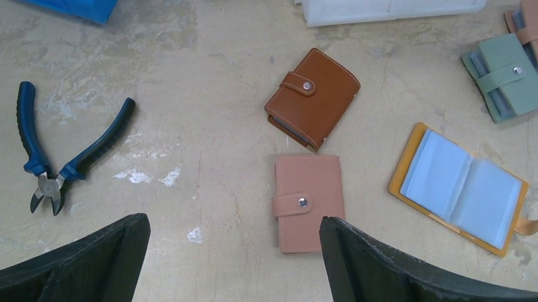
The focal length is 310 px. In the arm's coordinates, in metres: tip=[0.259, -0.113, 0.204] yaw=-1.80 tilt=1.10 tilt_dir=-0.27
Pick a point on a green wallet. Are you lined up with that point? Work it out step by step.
Green wallet: pixel (498, 65)
Where the gripper would land if lowered vertically: (227, 237)
Error right in the image: about 0.337 m
Error up in the image: about 0.214 m
Image right, in the arm's axes = (cos(yaw), sin(yaw)) = (cos(-1.80), sin(-1.80)) = (-0.227, -0.974)
Image up, in the arm's axes = (-sin(yaw), cos(yaw)) = (0.974, -0.227)
Move = error right * image right + error up * image up = 0.337 * (-0.227, -0.974) + 0.214 * (0.974, -0.227) = (0.132, -0.377) m
Target = tip + move = (0.259, -0.113) + (0.132, -0.377) = (0.391, -0.490) m
Length of the move = sqrt(0.132^2 + (-0.377)^2) = 0.399 m
Lined up (within 0.02 m)? 0.399 >= 0.02, so no
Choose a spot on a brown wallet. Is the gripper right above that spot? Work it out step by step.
Brown wallet: pixel (306, 106)
Where the gripper would land if lowered vertically: (227, 237)
Error right in the image: about 0.088 m
Error up in the image: about 0.150 m
Image right, in the arm's axes = (cos(yaw), sin(yaw)) = (cos(-1.80), sin(-1.80)) = (-0.227, -0.974)
Image up, in the arm's axes = (-sin(yaw), cos(yaw)) = (0.974, -0.227)
Move = error right * image right + error up * image up = 0.088 * (-0.227, -0.974) + 0.150 * (0.974, -0.227) = (0.126, -0.120) m
Target = tip + move = (0.259, -0.113) + (0.126, -0.120) = (0.385, -0.233) m
Length of the move = sqrt(0.126^2 + (-0.120)^2) = 0.174 m
Lined up (within 0.02 m)? 0.174 >= 0.02, so no
